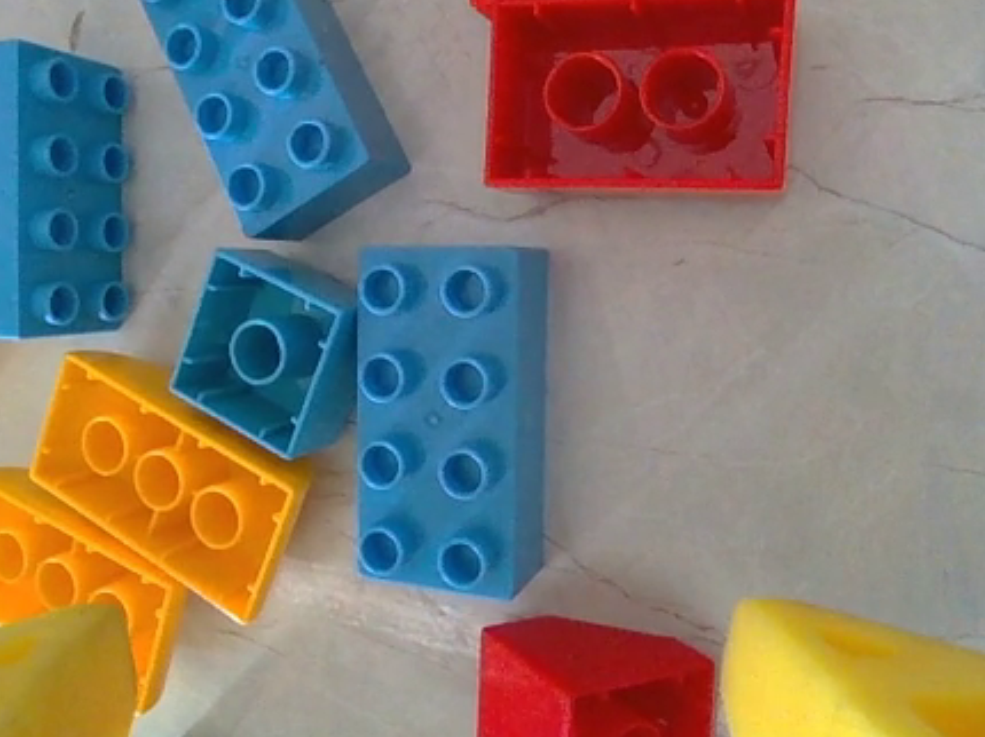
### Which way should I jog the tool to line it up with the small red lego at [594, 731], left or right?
Confirmed: right.

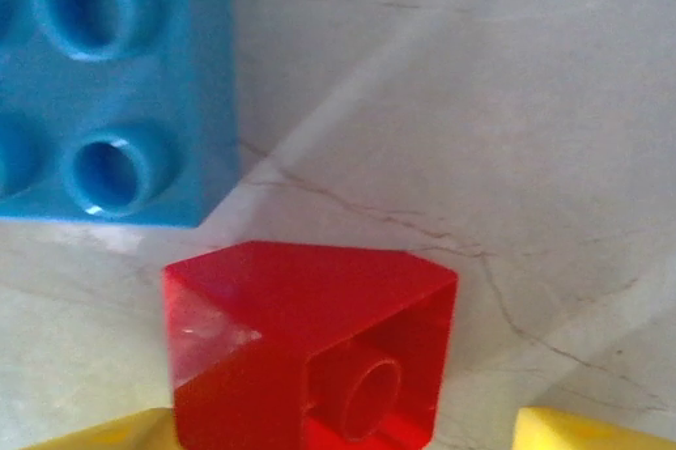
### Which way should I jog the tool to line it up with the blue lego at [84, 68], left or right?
Confirmed: left.

